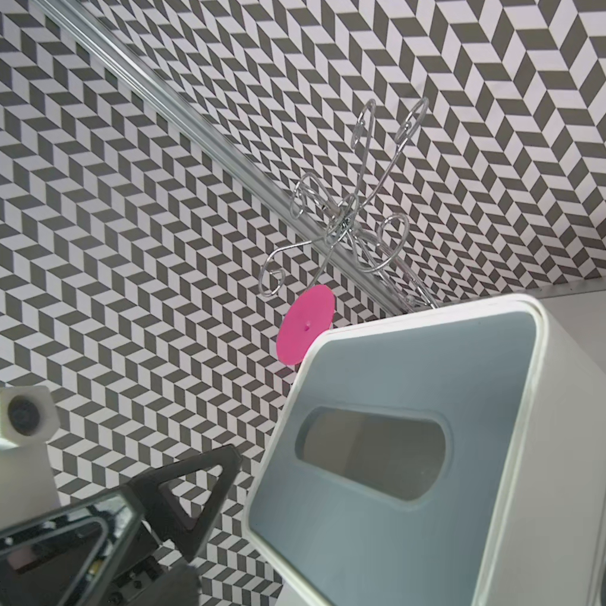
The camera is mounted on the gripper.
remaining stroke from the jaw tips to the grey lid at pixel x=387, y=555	4.2 centimeters
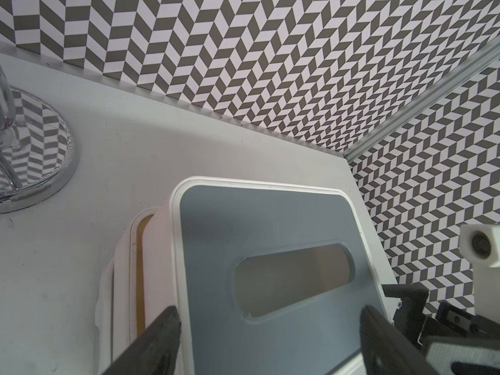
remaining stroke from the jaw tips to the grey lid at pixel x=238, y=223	6.5 centimeters
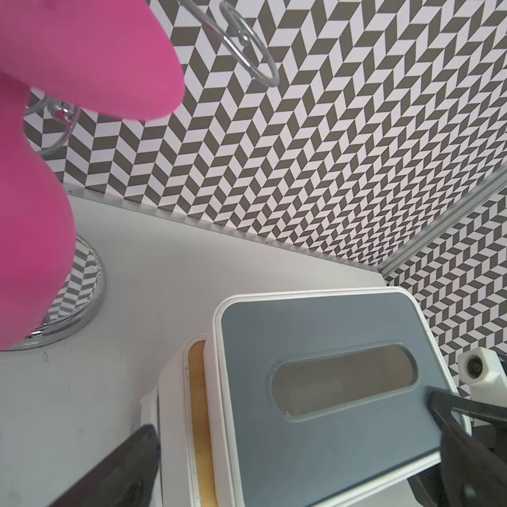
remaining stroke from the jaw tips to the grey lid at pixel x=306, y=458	3.6 centimeters
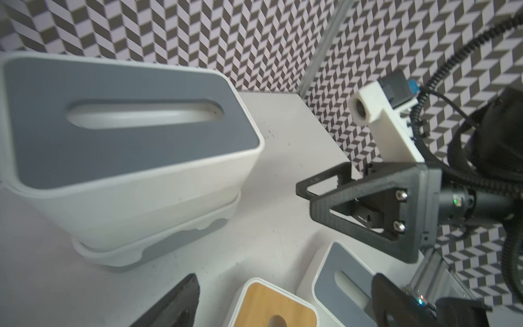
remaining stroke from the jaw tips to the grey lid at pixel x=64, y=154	5.6 centimeters
